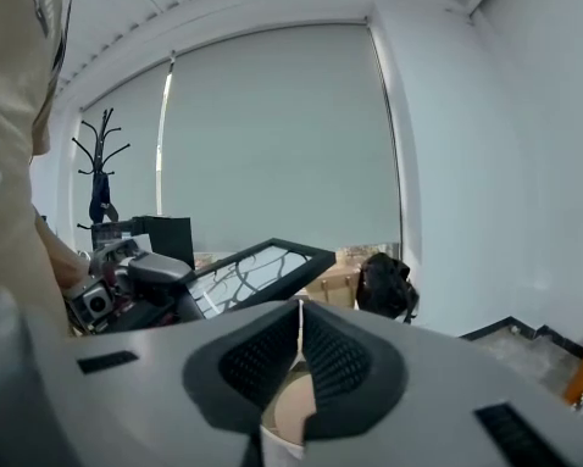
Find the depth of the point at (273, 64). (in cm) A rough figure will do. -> The camera is 98 centimeters from the point at (273, 64).
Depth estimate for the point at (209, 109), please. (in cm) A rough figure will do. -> That's 108 centimeters.
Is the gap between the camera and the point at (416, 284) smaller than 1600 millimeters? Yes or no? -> yes
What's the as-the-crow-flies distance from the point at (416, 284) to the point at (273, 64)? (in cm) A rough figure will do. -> It comes to 173 centimeters.
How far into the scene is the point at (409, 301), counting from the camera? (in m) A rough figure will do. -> Approximately 0.82 meters.
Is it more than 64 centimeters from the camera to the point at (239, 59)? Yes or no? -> yes
